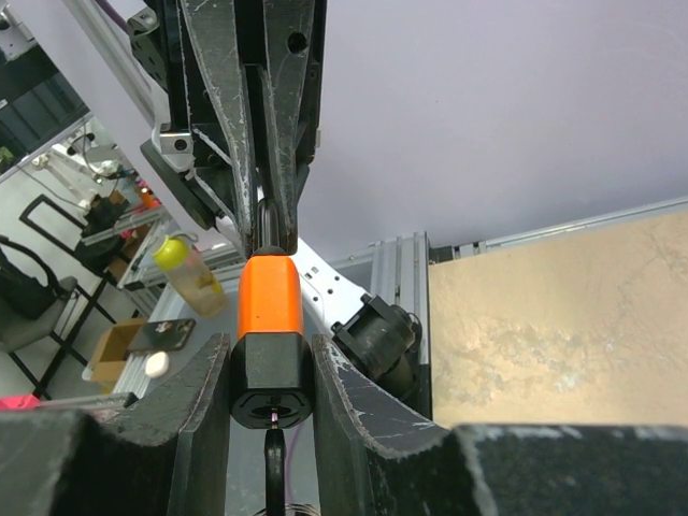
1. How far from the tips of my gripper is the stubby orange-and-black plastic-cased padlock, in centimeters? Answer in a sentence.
The stubby orange-and-black plastic-cased padlock lies roughly 2.8 cm from the fingertips.
